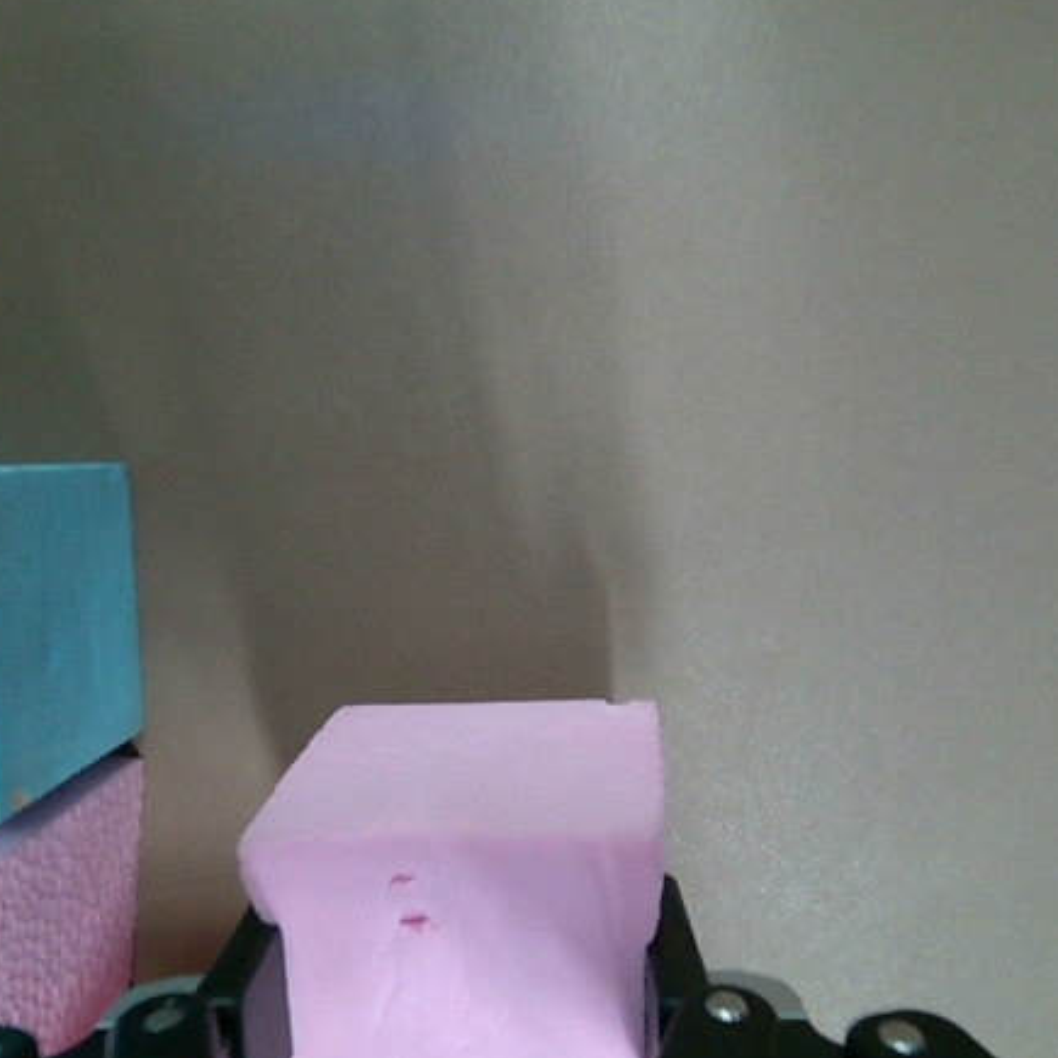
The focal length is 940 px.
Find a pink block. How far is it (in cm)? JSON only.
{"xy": [456, 862], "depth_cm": 12.9}
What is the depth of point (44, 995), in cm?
18.0
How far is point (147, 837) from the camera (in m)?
0.22
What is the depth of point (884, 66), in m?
0.19
